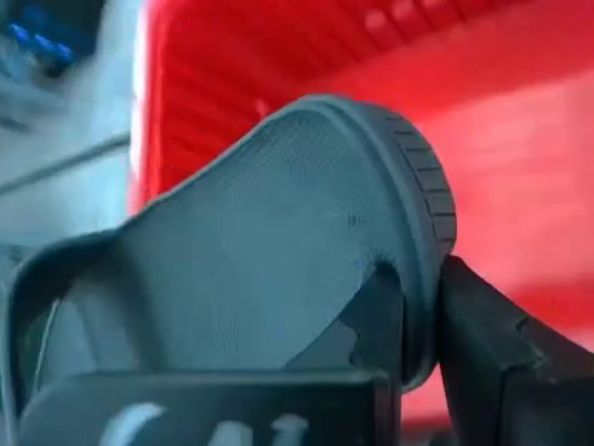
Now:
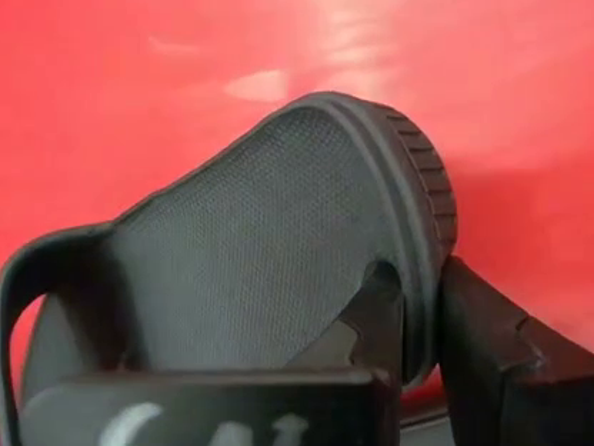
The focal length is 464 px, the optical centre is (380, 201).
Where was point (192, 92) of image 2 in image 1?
hidden
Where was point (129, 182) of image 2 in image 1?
hidden
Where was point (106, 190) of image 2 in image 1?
hidden
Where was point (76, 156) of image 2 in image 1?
hidden
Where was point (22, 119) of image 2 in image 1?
hidden
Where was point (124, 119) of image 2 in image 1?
hidden
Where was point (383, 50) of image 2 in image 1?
[520, 248]
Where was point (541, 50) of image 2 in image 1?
out of view
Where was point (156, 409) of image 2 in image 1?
on the gripper
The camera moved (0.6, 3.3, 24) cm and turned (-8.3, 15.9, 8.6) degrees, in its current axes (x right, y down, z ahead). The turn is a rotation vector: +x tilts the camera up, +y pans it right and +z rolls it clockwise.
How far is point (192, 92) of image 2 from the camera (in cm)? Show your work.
Match in image 1: hidden, so can't triangulate
Depth by eye ≈ 22.0 cm
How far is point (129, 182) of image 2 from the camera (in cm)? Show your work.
Match in image 1: hidden, so can't triangulate
Depth by eye ≈ 22.9 cm
